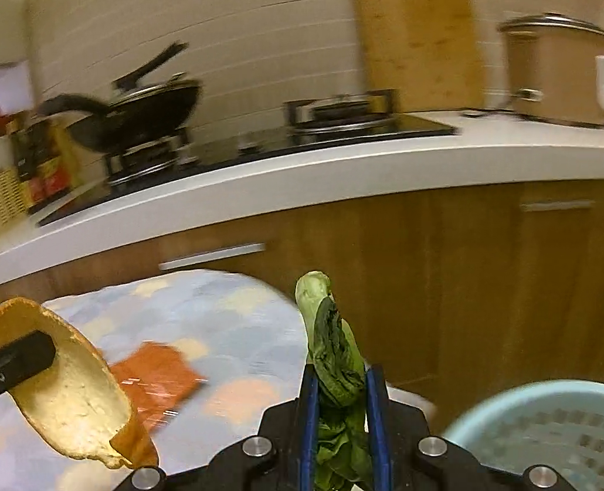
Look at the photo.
| the wilted green vegetable leaf camera depth (meters) | 0.112 |
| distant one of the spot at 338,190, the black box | not in the image |
